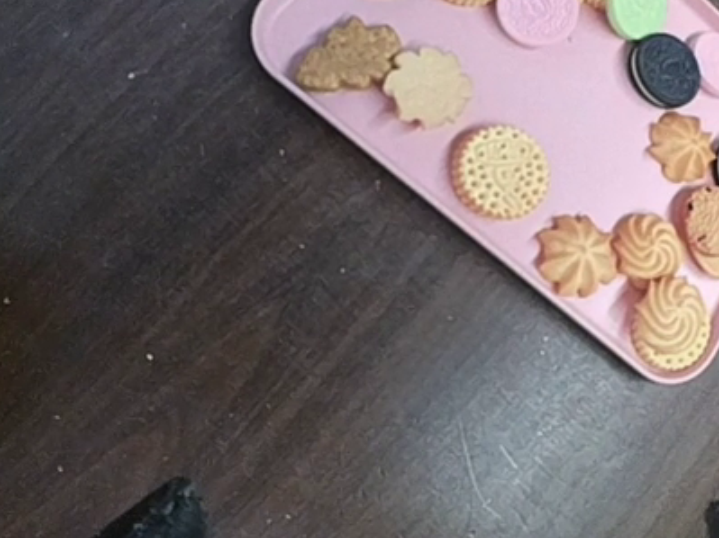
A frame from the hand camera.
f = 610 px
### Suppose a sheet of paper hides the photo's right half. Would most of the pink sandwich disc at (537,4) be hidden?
Yes

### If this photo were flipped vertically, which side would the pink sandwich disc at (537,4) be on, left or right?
Right

